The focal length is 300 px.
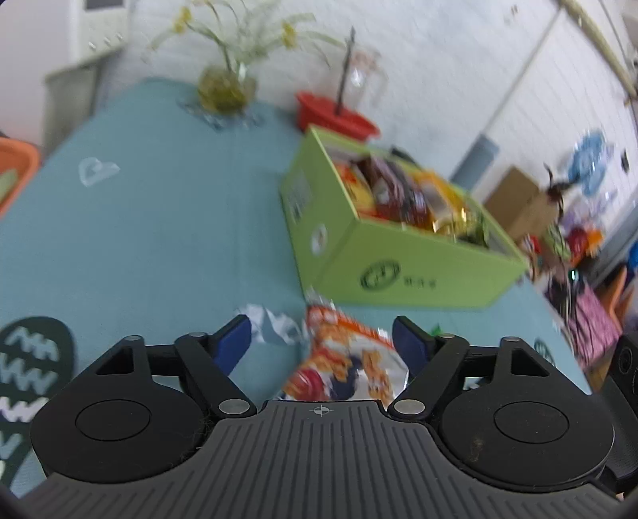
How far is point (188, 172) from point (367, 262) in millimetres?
219

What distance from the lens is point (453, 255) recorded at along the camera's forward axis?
0.25 metres

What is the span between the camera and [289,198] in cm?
31.3

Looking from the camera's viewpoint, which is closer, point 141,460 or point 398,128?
point 141,460

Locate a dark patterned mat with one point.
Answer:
(28, 371)

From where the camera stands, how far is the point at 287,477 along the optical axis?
0.133 ft

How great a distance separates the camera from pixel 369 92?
0.63m

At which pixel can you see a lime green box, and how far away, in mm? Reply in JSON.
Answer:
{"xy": [398, 255], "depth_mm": 228}

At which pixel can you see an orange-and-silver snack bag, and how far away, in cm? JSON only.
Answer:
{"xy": [347, 359], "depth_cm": 16.3}

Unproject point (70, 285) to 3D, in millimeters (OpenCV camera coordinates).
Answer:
(-175, 24, 147)

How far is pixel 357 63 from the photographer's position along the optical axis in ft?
1.58

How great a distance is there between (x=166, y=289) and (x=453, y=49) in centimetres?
77.7

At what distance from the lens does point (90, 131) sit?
265mm

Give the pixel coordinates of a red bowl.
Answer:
(341, 119)

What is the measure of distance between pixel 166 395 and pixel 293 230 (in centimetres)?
23.7

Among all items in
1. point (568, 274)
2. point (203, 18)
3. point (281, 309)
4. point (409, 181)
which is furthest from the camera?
point (568, 274)

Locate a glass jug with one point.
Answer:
(363, 76)

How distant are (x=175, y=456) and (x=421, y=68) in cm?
77.9

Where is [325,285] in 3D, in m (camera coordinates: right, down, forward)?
(0.000, 0.027, 0.232)

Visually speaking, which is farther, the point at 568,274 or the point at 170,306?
the point at 568,274

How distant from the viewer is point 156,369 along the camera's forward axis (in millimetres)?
81

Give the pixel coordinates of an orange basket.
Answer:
(16, 164)

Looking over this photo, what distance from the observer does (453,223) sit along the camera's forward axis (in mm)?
291
